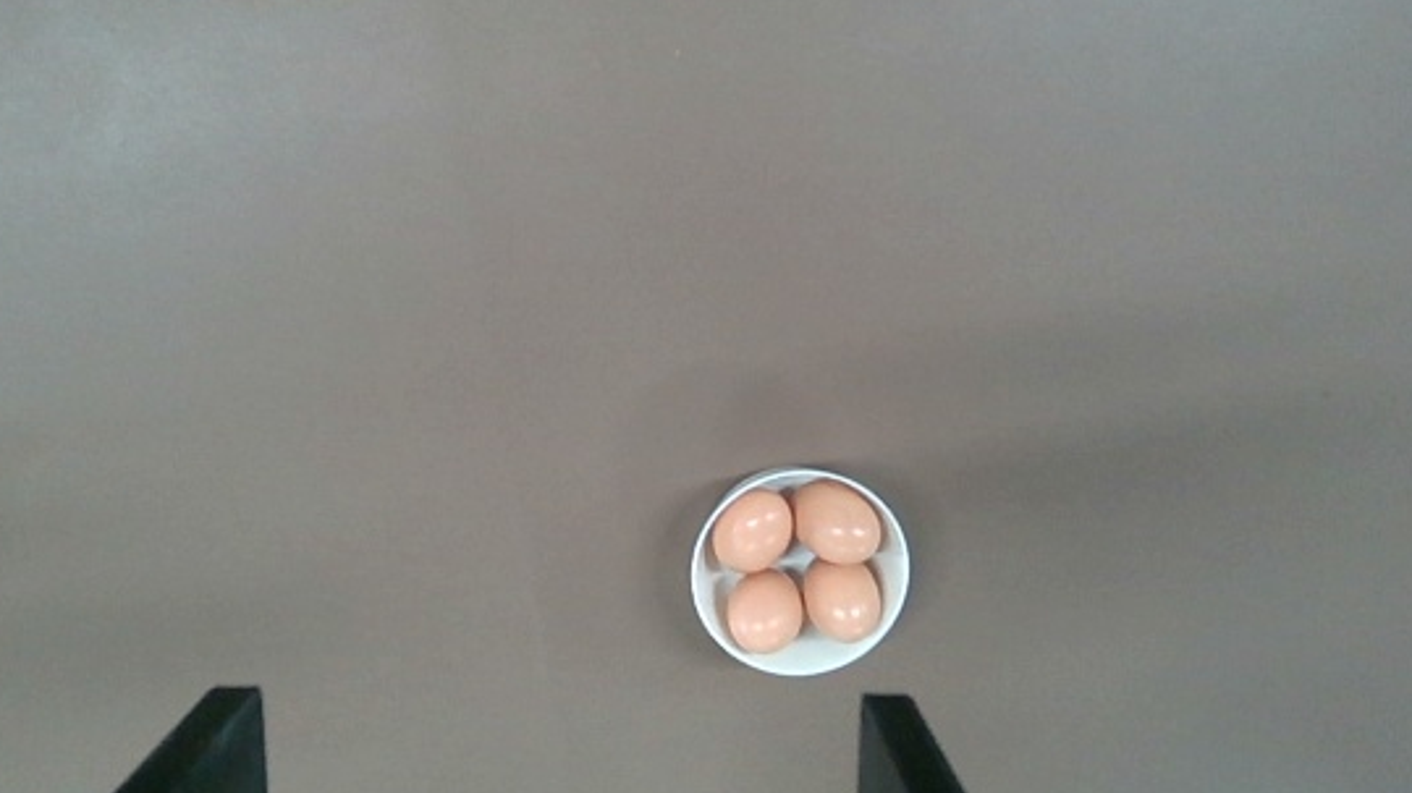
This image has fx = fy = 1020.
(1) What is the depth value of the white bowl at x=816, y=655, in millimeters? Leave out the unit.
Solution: 561
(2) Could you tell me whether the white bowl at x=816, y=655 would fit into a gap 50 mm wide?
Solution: No
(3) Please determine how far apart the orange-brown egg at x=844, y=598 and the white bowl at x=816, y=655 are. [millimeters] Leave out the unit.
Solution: 43
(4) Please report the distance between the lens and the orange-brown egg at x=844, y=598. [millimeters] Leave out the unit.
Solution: 542
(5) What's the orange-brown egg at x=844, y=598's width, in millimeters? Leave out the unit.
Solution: 41
